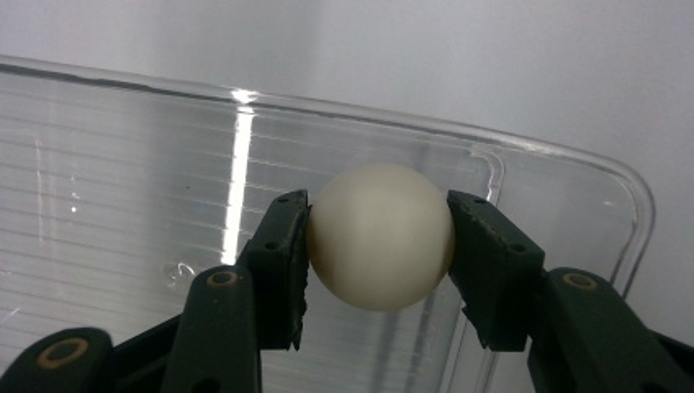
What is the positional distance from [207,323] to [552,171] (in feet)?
0.460

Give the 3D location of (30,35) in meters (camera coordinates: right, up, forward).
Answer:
(-0.136, 0.069, 0.151)

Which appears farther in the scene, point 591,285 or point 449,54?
point 449,54

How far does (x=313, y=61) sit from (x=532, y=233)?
116 millimetres

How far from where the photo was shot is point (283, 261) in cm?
6.8

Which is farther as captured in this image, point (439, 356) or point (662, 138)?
point (439, 356)

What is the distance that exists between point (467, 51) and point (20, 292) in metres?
0.241

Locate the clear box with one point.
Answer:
(123, 197)

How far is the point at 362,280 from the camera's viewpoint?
0.076m

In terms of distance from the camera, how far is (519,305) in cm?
6.8

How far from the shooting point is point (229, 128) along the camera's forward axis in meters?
0.149

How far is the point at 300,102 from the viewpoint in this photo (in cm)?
14.6

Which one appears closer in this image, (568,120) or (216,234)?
(568,120)

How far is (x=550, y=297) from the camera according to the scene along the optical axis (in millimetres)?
62

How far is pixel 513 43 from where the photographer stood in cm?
13.3

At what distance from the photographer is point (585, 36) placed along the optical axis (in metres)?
0.131

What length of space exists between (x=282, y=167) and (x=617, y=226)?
0.142 meters

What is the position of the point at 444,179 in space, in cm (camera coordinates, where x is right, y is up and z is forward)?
(4.0, 0.7, 14.6)
